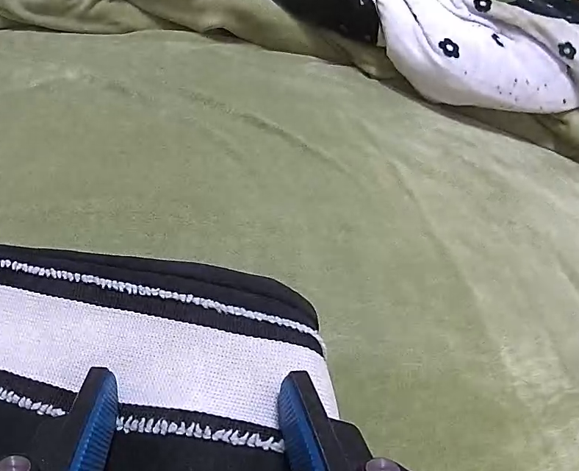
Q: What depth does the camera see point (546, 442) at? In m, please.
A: ~0.181 m
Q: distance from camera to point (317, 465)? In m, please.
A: ~0.079 m
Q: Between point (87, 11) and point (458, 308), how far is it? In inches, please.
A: ~22.8 in
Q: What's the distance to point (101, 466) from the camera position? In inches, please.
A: ~3.2 in
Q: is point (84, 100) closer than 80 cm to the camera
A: Yep
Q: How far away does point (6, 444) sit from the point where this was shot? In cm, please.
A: ~8.5 cm
